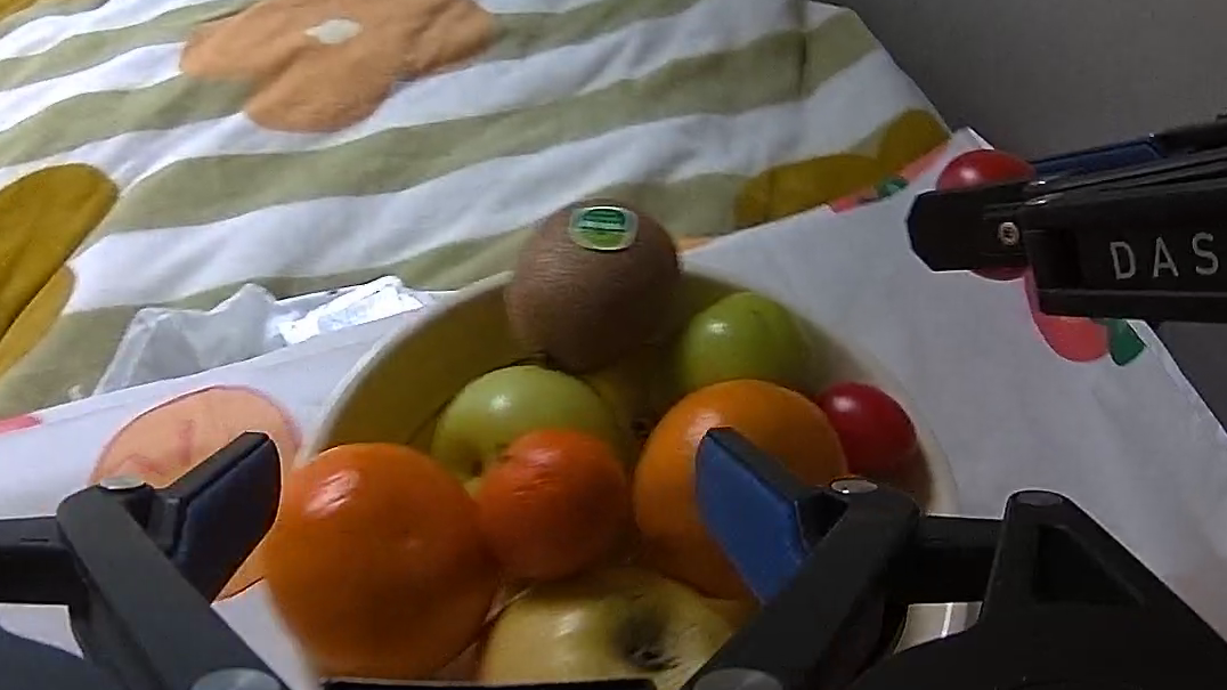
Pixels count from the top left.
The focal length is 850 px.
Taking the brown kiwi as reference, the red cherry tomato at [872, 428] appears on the right side in the photo.
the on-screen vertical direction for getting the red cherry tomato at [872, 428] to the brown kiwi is up
